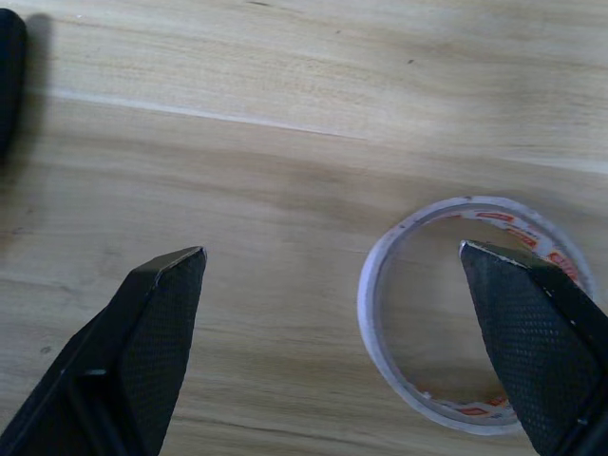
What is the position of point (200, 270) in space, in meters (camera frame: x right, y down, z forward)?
(-0.027, 0.012, 0.101)

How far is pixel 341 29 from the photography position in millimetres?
178

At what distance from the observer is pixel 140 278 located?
0.073 m

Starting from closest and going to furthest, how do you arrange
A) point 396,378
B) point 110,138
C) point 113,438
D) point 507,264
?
point 113,438 < point 507,264 < point 396,378 < point 110,138

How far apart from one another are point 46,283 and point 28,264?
1.1 centimetres

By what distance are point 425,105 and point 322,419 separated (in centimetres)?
14.4

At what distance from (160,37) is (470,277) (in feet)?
0.555

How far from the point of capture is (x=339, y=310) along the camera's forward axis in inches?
6.09

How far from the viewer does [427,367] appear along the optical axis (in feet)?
0.484

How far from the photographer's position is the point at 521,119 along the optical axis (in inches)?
6.76

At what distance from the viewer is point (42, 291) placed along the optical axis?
15.5 cm

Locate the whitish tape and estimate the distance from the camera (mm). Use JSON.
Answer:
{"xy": [371, 303], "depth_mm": 141}

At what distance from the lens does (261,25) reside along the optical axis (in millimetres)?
177

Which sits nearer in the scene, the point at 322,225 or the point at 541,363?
the point at 541,363

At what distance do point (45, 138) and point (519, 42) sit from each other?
22.4 cm

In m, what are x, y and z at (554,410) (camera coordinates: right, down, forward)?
(0.046, 0.033, 0.067)

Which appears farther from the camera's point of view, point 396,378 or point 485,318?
point 396,378

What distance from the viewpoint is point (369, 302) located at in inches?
5.55
